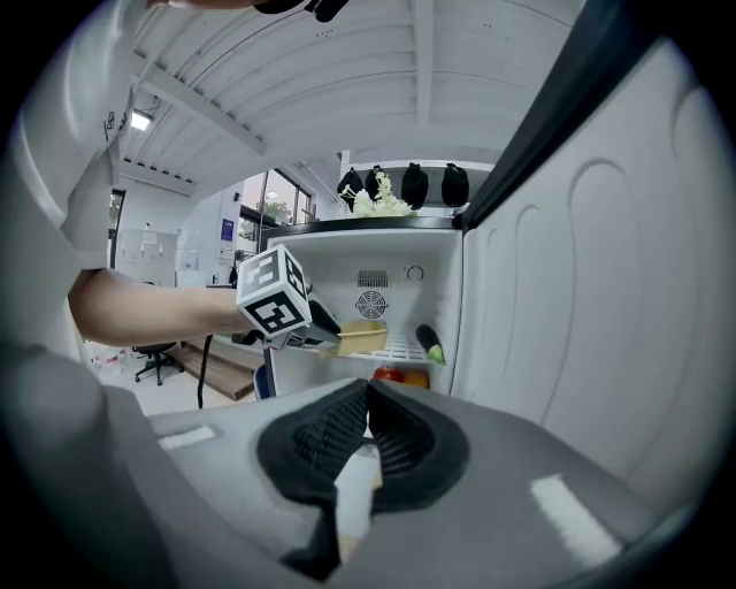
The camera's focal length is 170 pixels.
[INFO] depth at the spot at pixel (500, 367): 126 millimeters
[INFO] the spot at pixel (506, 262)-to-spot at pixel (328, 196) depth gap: 5807 millimeters
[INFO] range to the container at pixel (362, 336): 351 millimeters
